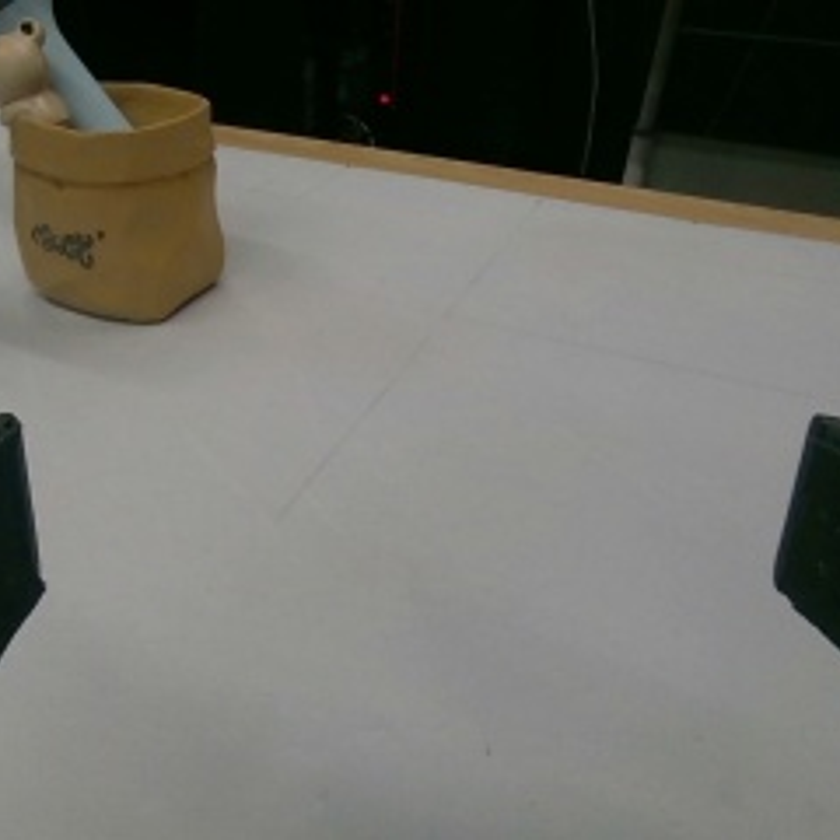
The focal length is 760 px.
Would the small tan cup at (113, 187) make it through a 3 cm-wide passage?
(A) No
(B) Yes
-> A
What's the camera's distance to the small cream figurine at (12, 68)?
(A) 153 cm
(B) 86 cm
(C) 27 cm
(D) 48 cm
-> C
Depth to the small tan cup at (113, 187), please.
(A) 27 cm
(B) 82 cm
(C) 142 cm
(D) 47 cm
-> A
